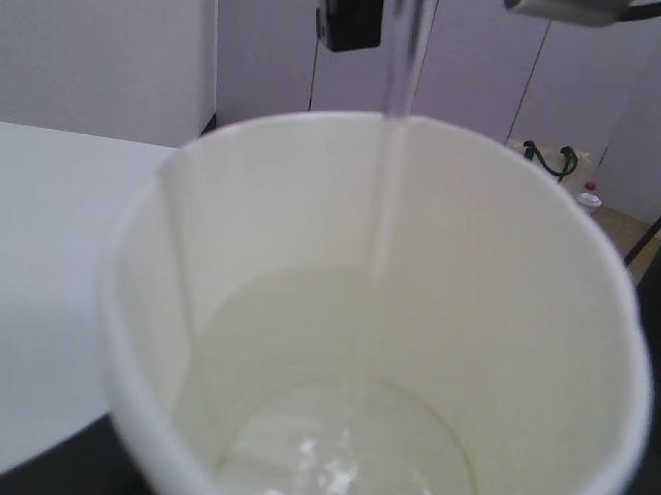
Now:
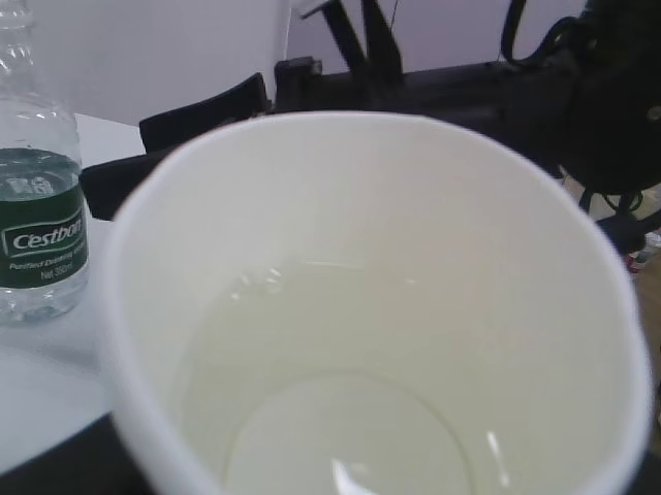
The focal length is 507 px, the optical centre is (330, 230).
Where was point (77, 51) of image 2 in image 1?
out of view
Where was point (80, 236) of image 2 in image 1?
out of view
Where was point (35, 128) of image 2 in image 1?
out of view
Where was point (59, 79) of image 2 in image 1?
out of view
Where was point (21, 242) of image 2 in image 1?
out of view
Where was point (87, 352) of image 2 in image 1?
out of view
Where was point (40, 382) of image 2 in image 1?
out of view
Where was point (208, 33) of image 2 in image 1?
[120, 19]
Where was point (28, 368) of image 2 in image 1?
out of view
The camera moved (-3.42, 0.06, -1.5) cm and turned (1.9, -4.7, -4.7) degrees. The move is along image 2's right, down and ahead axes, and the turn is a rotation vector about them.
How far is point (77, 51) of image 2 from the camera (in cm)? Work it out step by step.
In image 1: out of view, so can't triangulate
Depth by eye ≈ 65.9 cm
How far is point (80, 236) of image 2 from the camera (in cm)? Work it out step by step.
In image 1: out of view, so can't triangulate
Depth by eye ≈ 27.4 cm
